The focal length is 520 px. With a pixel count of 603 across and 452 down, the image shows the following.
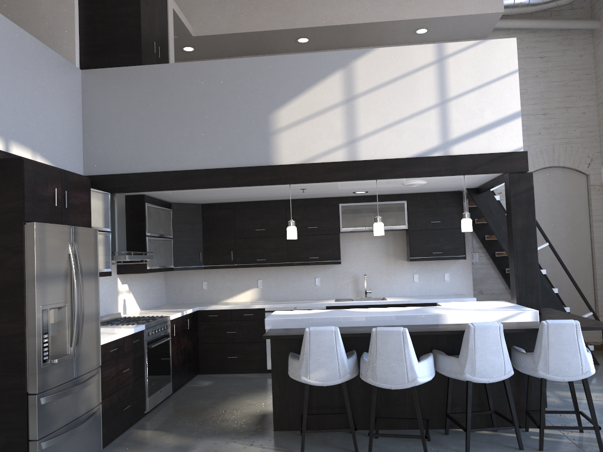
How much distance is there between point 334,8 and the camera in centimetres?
710

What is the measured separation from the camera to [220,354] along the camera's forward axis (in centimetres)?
679

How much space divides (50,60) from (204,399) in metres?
3.69

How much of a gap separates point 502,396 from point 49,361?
347 centimetres

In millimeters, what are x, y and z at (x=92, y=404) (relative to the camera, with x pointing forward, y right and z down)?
(3948, -1583, 1290)

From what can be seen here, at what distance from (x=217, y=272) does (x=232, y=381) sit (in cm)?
172

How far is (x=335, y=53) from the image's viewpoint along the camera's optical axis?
5.15m

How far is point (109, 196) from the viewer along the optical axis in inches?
201

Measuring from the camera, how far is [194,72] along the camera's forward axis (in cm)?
527

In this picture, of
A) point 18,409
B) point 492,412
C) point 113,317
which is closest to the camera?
point 18,409

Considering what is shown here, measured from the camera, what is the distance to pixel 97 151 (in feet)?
17.5

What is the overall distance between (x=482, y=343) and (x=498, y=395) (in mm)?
797

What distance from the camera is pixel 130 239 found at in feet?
19.8

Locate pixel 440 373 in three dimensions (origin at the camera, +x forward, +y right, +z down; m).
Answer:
(4.36, 1.16, 1.17)

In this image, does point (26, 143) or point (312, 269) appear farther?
point (312, 269)

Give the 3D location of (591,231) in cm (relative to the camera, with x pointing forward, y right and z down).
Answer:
(753, 418, -4)

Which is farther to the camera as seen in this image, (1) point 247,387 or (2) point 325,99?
(1) point 247,387

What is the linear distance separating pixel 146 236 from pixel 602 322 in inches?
182

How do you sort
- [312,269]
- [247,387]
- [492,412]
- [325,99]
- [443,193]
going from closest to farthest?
[492,412], [325,99], [247,387], [443,193], [312,269]

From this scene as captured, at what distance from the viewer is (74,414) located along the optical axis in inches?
145

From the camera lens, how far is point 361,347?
4434 millimetres

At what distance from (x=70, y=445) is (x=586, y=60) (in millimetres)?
8020

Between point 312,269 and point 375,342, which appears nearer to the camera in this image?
point 375,342
